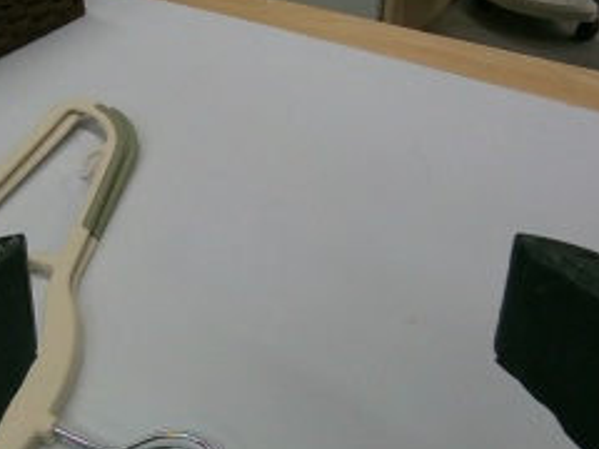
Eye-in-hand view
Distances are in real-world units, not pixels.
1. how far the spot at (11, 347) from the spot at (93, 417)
0.153 metres
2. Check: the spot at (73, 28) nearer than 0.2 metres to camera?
no
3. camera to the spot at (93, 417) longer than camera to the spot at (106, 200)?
no
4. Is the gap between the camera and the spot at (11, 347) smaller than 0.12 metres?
yes
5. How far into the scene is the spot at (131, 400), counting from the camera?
0.221 metres
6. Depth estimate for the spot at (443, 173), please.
0.335 metres
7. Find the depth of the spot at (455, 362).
0.244 metres
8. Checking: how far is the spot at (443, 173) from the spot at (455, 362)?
0.129 metres
